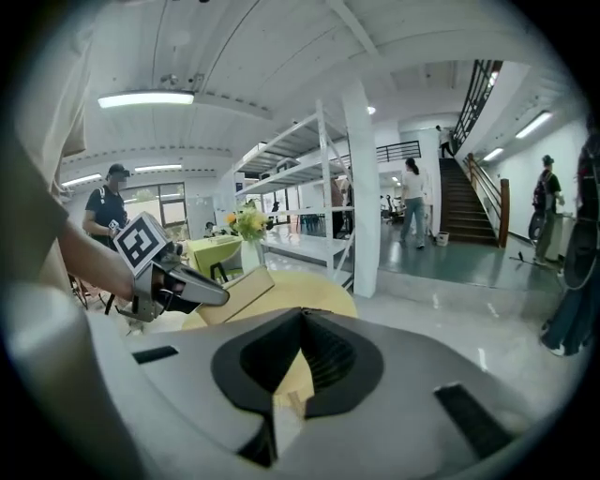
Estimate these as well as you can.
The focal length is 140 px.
Input: Find the real distance, not the image one, between pixel x=234, y=298 and pixel x=241, y=122. No need to be exact.
Output: 3.2 m
Input: which is nearer, pixel x=234, y=298 or pixel x=241, y=122
Output: pixel x=234, y=298
Input: Determine whether pixel x=351, y=303 or pixel x=169, y=257 is closer to the camera.
Output: pixel x=169, y=257
Input: Do you think pixel x=188, y=214 or pixel x=402, y=261 is closer to the camera?
Output: pixel x=402, y=261
